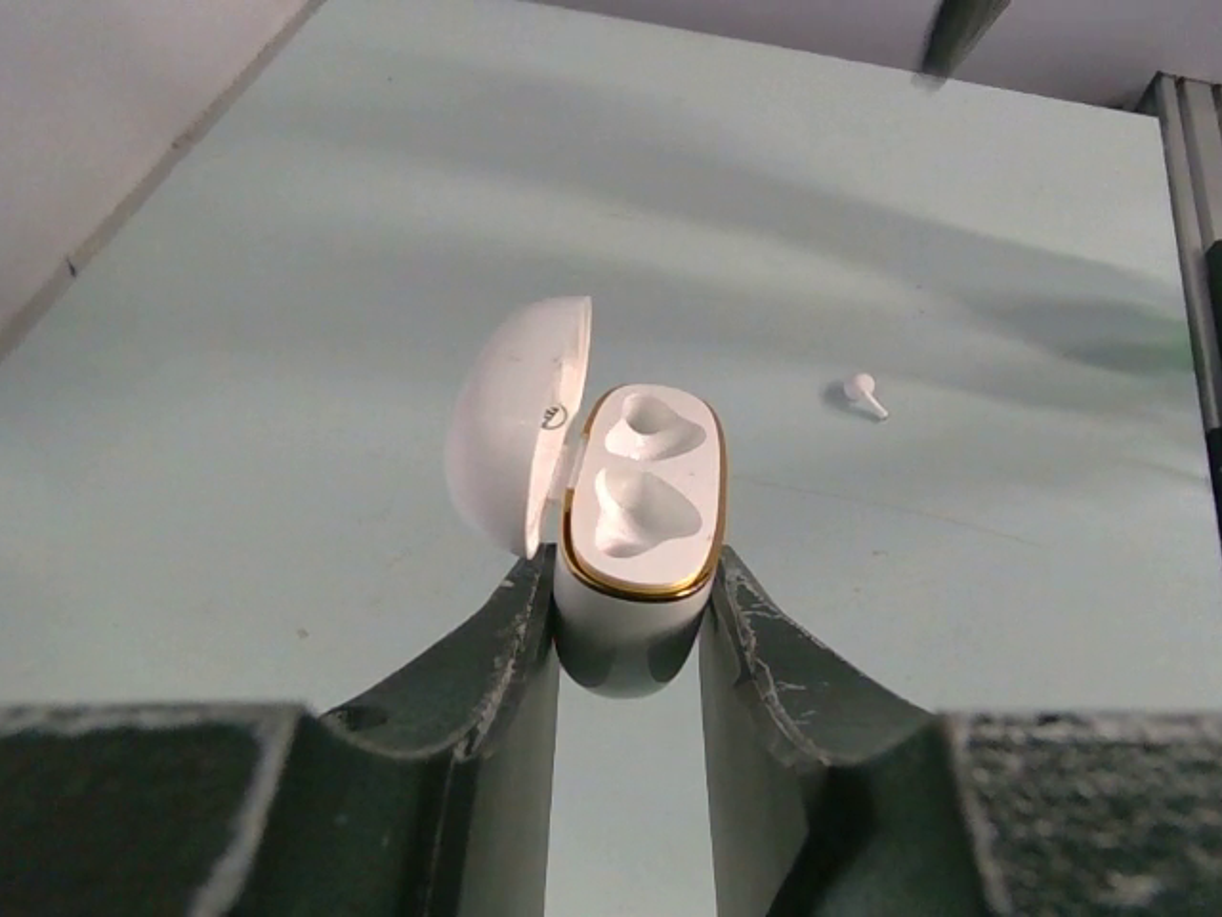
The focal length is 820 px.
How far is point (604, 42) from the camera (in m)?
0.686
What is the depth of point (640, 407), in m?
0.137
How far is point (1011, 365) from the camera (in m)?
0.511
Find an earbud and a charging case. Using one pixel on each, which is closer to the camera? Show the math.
Earbud: at (858, 386), depth ≈ 48.6 cm
Charging case: at (632, 472), depth ≈ 12.1 cm
Depths: 12.1 < 48.6
Closer: charging case
